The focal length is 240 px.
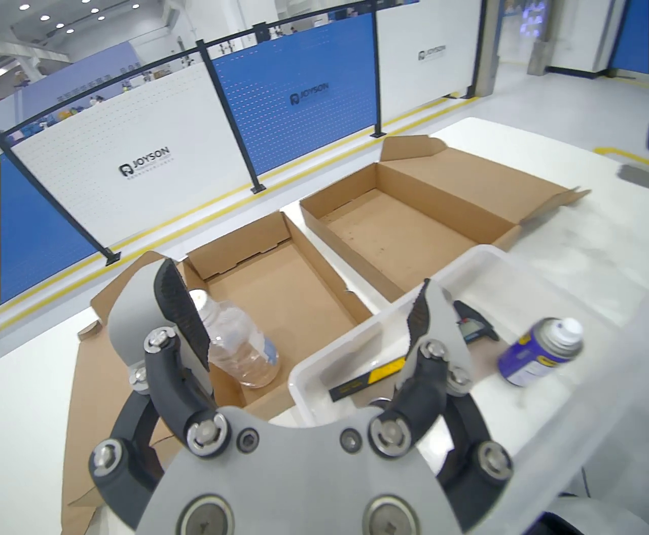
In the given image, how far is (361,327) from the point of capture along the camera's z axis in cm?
26.6

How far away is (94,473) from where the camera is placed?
59 millimetres

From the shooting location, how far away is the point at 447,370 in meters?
0.081

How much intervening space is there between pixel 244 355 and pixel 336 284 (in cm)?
18.1

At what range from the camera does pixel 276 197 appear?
7.330 feet

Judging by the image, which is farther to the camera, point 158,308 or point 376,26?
point 376,26

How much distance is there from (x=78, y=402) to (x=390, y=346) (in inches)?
19.90

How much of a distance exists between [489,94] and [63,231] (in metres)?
4.723

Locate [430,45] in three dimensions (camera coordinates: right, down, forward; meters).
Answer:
(1.281, -2.337, 2.352)

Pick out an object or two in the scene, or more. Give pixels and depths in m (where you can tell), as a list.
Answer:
- black digital caliper [472, 330]: 0.315 m
- clear bottle [238, 344]
- spray can [540, 349]: 0.218 m

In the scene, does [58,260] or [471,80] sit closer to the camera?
[58,260]

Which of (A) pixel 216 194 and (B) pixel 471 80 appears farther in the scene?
(B) pixel 471 80

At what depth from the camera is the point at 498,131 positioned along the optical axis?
25.98 inches

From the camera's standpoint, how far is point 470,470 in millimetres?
61

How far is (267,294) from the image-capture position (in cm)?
44.6

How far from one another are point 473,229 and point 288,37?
223.3 centimetres

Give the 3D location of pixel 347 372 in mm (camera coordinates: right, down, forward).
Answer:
(53, 136, 319)

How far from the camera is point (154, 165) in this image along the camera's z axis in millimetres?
1890
